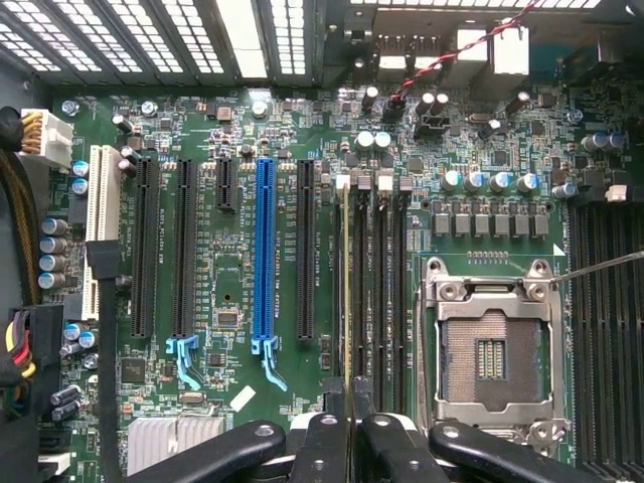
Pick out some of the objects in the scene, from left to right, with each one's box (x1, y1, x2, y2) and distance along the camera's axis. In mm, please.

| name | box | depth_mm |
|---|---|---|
| cylindrical capacitor | [38, 272, 65, 290] | 195 |
| cylindrical capacitor | [39, 236, 67, 255] | 197 |
| cylindrical capacitor | [39, 255, 66, 272] | 196 |
| cylindrical capacitor | [41, 218, 67, 235] | 198 |
| cylindrical capacitor | [50, 385, 80, 406] | 194 |
| cylindrical capacitor | [51, 400, 80, 422] | 191 |
| cylindrical capacitor | [71, 160, 90, 178] | 200 |
| cylindrical capacitor | [112, 114, 133, 134] | 199 |
| black expansion slot | [131, 159, 160, 338] | 200 |
| black expansion slot | [171, 160, 198, 338] | 198 |
| black expansion slot | [296, 160, 316, 341] | 204 |
| cylindrical capacitor | [361, 87, 378, 111] | 202 |
| cylindrical capacitor | [416, 93, 436, 116] | 202 |
| cylindrical capacitor | [430, 94, 449, 116] | 202 |
| cylindrical capacitor | [440, 170, 461, 191] | 204 |
| cylindrical capacitor | [478, 119, 501, 140] | 202 |
| cylindrical capacitor | [489, 172, 511, 192] | 204 |
| cylindrical capacitor | [505, 92, 530, 116] | 204 |
| cylindrical capacitor | [517, 173, 538, 193] | 205 |
| cylindrical capacitor | [581, 133, 609, 152] | 209 |

